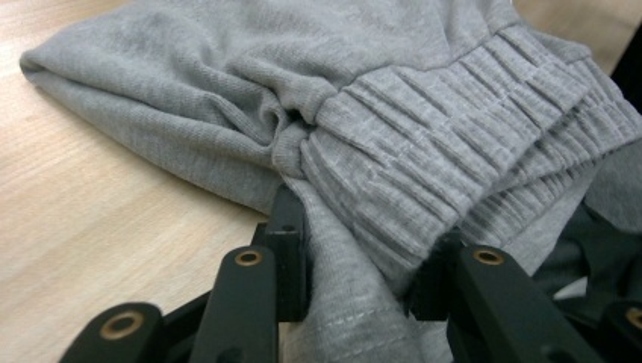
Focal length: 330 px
For the surface at <168, 247> and the ribbed elastic waistband at <445, 162>, which is farther from the camera?
The surface at <168, 247>.
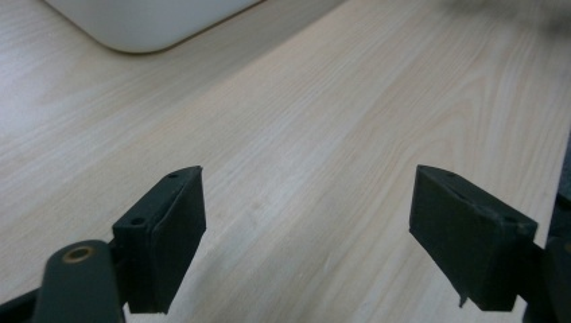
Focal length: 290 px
For the surface at <177, 42> and the surface at <473, 218>, which is farther from the camera?
The surface at <177, 42>.
